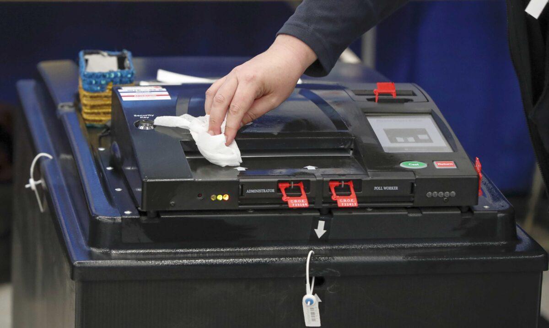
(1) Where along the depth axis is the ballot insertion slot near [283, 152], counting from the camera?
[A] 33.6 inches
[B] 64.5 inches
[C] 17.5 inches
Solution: B
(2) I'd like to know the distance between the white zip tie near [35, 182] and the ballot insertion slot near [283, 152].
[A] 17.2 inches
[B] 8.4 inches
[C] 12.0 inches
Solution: A
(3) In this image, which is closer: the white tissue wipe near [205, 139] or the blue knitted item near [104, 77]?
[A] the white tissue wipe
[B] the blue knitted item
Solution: A
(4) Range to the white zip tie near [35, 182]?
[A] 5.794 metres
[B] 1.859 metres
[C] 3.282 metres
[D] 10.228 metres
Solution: B
